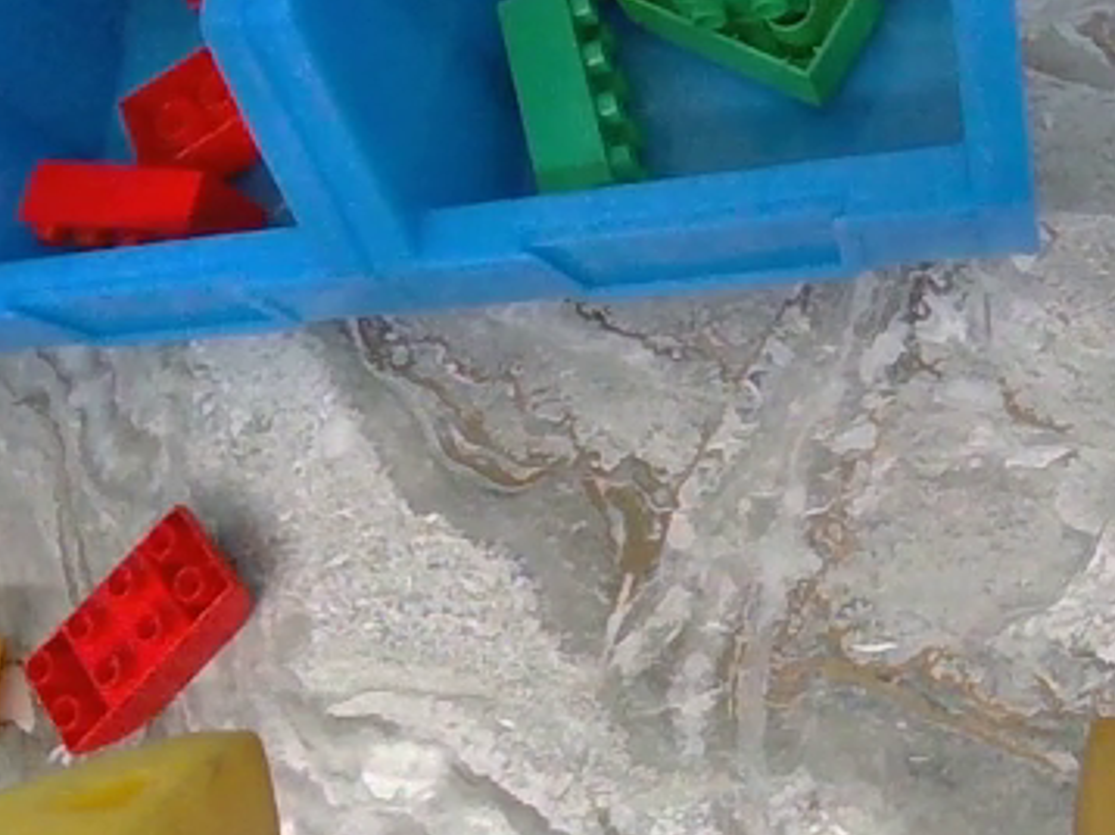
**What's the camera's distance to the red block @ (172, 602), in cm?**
32 centimeters

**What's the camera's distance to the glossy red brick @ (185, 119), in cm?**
37 centimeters

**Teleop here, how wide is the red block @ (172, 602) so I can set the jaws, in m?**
0.04 meters

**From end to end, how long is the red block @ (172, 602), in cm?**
6 centimeters

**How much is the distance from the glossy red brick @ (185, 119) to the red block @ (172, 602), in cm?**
14 centimeters

